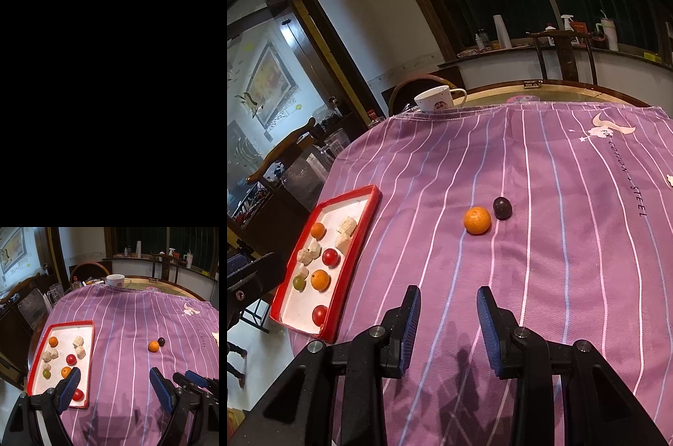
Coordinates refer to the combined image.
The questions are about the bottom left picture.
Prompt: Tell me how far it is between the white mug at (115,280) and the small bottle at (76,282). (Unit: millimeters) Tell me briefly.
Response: About 329 millimetres apart.

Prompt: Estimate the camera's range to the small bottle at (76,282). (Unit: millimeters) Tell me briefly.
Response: I'd estimate 676 millimetres.

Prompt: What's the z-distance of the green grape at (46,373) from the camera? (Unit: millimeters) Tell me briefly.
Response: Roughly 273 millimetres from the viewpoint.

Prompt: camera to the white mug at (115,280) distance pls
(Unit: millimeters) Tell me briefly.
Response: Depth: 512 millimetres.

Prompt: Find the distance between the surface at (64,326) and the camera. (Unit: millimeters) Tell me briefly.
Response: I'd estimate 415 millimetres.

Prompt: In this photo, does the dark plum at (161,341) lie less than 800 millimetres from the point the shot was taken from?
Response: yep

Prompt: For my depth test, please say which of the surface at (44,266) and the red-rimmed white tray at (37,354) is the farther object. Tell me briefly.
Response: The surface at (44,266) is deeper.

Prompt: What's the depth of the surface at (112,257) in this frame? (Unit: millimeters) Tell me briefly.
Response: About 1328 millimetres.

